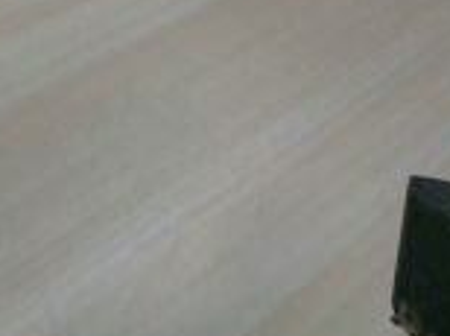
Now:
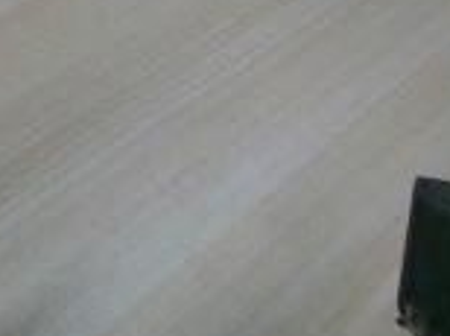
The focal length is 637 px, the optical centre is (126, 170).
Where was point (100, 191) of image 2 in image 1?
[132, 280]
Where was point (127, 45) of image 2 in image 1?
[158, 129]
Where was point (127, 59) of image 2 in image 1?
[158, 144]
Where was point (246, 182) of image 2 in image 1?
[274, 277]
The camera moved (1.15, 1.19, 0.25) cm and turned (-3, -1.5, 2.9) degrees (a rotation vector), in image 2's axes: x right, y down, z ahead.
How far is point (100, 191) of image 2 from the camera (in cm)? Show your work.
In image 1: (132, 280)
Lens distortion: small
Without the rotation = (132, 280) rotated by (3, 1.5, -2.9) degrees = (153, 245)
Shift in y = 245 - 191 = 54 px
Pixels from centre = 245 - 170 = 75 px
Depth = (focal length × move down - pixels from centre × move ahead) / shift = (637 × 1.19 - 75 × 0.25) / 54 = (758.03 - 18.75) / 54 = 739.28 / 54 = 13.7 cm
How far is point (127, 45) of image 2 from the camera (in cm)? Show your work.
In image 1: (158, 129)
Lens distortion: small
Without the rotation = (158, 129) rotated by (3, 1.5, -2.9) degrees = (172, 93)
Shift in y = 93 - 45 = 48 px
Pixels from centre = 93 - 170 = -77 px
Depth = (focal length × move down - pixels from centre × move ahead) / shift = (637 × 1.19 - (-77) × 0.25) / 48 = (758.03 - (-19.25)) / 48 = 777.28 / 48 = 16.2 cm
